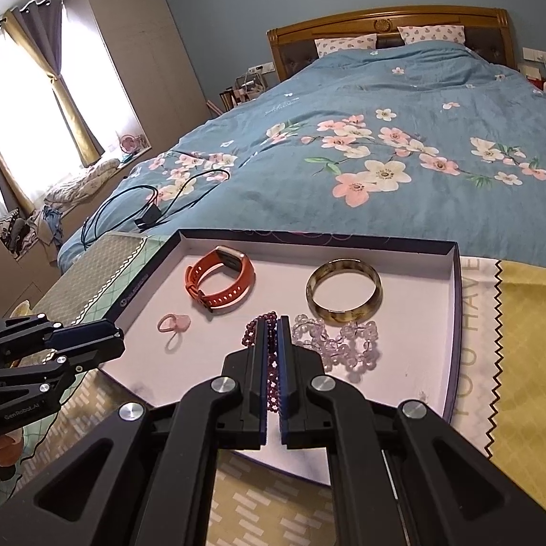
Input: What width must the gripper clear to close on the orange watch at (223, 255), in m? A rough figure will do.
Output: 0.06m
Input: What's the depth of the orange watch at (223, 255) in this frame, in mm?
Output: 286mm
